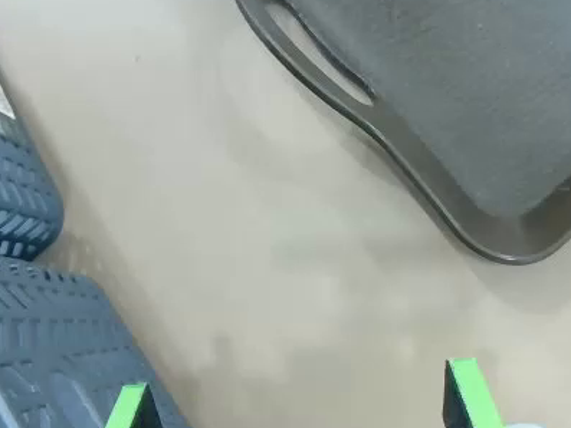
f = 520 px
The distance between the lens and pixel (442, 362) is 231 mm.
The depth of pixel (192, 412) exceeds that of pixel (65, 339) by 58 mm.
Between pixel (331, 377) and pixel (216, 28), the nearer to the camera turns out to be pixel (331, 377).
Relative to the camera, pixel (347, 422) sits at a depth of 234 mm.
The distance of pixel (331, 377) from pixel (347, 422) is about 24 mm.
The estimated depth of pixel (417, 420) from the camera is 229 mm.
